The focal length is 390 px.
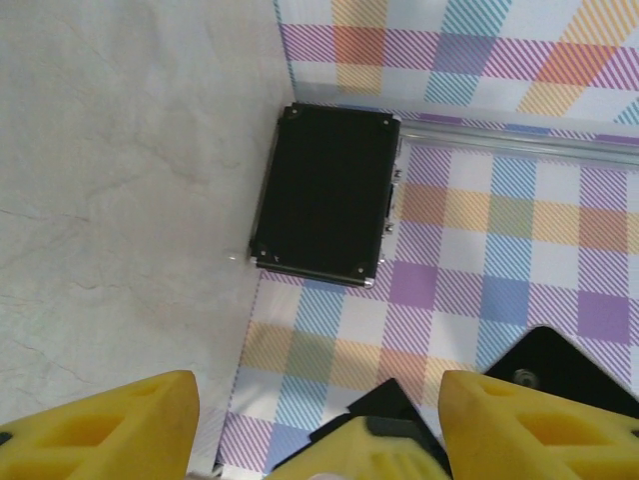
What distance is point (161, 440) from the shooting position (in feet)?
0.239

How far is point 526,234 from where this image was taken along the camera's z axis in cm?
78.7

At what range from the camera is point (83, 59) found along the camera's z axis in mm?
255

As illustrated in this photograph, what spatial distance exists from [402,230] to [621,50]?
0.450m

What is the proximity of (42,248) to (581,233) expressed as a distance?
0.883 metres

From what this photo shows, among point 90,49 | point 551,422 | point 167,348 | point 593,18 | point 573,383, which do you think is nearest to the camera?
point 551,422

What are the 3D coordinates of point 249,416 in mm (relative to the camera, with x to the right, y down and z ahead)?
(-123, 332, 740)

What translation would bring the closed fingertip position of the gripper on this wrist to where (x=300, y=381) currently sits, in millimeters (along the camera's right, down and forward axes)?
(-27, 233, 658)

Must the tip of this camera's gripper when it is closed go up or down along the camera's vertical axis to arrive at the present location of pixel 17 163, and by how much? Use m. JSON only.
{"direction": "up", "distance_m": 0.080}

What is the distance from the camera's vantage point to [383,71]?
731mm

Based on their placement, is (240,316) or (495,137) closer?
(240,316)

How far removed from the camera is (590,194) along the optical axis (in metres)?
0.796

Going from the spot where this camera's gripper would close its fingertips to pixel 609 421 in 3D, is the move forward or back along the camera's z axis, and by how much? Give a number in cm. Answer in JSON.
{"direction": "back", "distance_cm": 2.8}

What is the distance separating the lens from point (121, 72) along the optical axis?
0.292 metres

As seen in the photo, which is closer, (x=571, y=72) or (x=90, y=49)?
(x=90, y=49)

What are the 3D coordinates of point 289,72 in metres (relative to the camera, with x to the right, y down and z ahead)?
(-0.045, -0.309, 0.717)

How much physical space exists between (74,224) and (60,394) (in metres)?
0.126

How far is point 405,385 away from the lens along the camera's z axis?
2.393 feet

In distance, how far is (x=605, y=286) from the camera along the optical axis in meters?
0.740

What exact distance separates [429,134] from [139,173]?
674mm

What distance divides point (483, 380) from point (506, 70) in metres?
0.733

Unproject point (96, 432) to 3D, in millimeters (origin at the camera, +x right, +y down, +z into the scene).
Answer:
(-40, 35, 72)

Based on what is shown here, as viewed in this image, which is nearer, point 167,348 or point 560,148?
point 167,348

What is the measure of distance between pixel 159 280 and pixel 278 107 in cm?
41.4

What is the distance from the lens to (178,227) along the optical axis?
0.416 m

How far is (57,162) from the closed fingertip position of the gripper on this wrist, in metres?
0.243

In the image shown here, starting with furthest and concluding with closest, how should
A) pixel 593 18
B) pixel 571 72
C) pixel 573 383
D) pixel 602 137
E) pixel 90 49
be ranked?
pixel 602 137
pixel 571 72
pixel 593 18
pixel 90 49
pixel 573 383
